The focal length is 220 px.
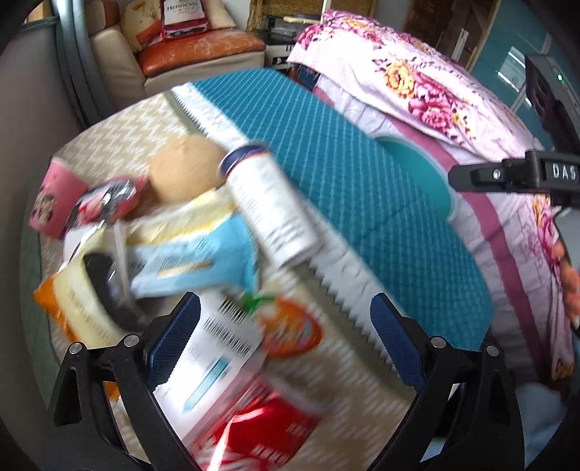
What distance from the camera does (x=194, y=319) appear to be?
0.099 metres

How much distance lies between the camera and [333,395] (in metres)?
0.150

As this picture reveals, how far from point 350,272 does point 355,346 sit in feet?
0.230

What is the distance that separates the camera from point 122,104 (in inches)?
27.39

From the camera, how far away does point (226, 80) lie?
0.362 metres

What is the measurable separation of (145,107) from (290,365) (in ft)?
1.497

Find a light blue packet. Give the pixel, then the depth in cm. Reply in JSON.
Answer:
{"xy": [196, 261], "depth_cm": 15.5}

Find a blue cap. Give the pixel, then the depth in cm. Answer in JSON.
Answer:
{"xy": [244, 155], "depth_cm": 18.8}

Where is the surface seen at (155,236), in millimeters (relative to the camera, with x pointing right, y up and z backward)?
(-112, 0, -173)

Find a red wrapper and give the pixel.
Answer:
(261,431)

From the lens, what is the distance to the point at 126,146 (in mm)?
253

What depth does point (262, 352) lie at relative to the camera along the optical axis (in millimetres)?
145

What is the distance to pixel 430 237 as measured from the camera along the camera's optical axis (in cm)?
23.4

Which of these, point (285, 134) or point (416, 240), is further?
point (285, 134)

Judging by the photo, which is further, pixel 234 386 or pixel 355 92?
pixel 355 92

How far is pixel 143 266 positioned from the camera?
0.154m

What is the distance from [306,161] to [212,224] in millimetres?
143

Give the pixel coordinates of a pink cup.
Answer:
(54, 199)

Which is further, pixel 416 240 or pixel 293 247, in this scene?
pixel 416 240

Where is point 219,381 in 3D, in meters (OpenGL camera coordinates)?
(-0.045, -0.102, -0.127)

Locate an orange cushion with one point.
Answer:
[203,47]

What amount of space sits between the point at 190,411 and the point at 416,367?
0.496ft
